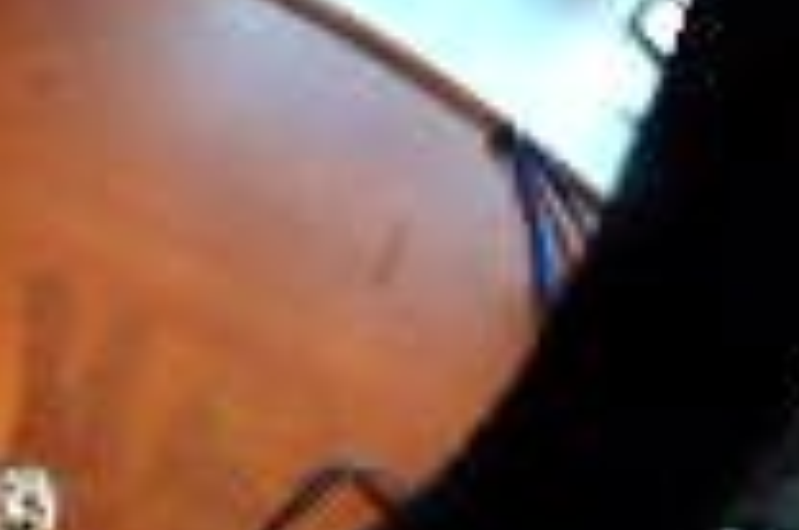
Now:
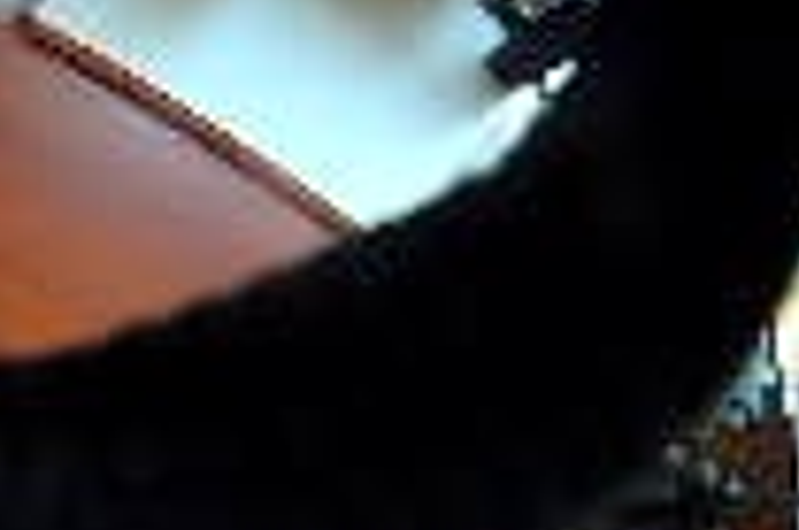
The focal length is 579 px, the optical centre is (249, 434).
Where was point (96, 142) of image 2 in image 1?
out of view
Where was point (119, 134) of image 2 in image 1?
out of view
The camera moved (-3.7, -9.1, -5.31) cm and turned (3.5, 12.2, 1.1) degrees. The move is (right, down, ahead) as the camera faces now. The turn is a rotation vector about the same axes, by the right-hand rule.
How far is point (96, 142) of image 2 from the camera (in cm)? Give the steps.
Same point in image 1: out of view, so can't triangulate
Estimated depth ≈ 35.4 cm
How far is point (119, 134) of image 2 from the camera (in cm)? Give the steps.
Same point in image 1: out of view, so can't triangulate
Estimated depth ≈ 36.3 cm
